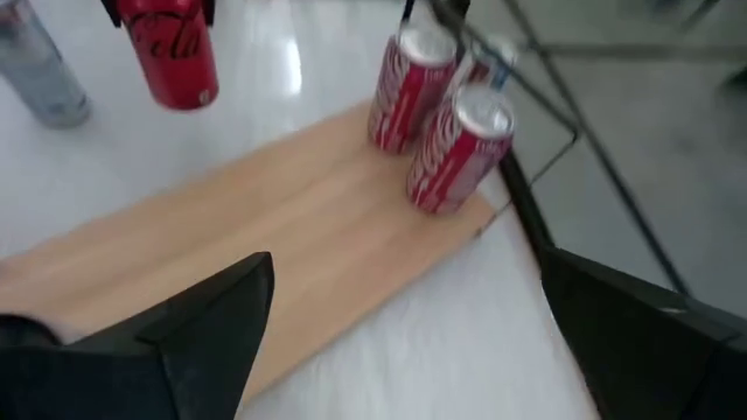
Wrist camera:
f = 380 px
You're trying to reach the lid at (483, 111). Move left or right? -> right
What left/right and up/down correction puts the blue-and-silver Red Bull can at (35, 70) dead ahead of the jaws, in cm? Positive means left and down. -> [32.6, -5.6]
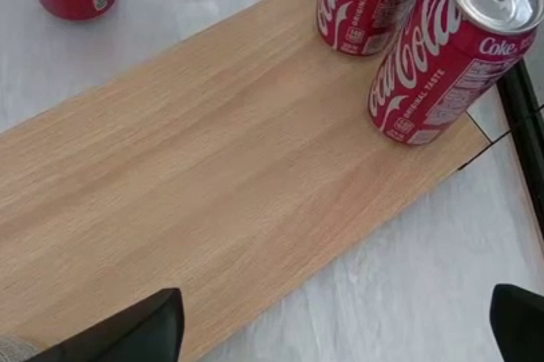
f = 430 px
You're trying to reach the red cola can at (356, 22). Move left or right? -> right
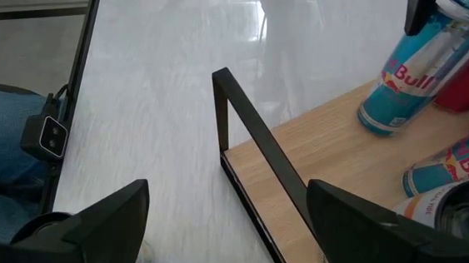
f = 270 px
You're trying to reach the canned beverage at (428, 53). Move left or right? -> right
